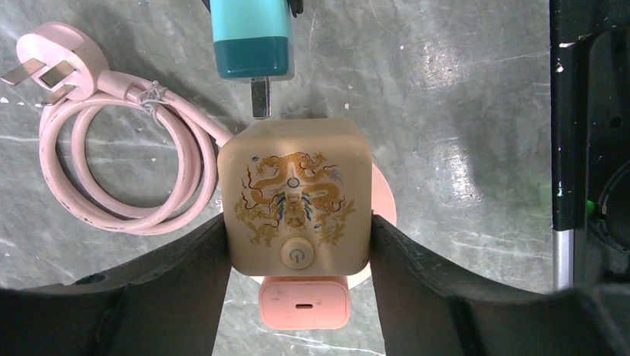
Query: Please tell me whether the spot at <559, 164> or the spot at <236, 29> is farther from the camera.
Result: The spot at <559, 164>.
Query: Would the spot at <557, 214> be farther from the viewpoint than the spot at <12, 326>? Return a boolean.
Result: True
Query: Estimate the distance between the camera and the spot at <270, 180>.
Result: 11.7 centimeters.
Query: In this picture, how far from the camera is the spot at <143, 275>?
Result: 7.7 centimeters.
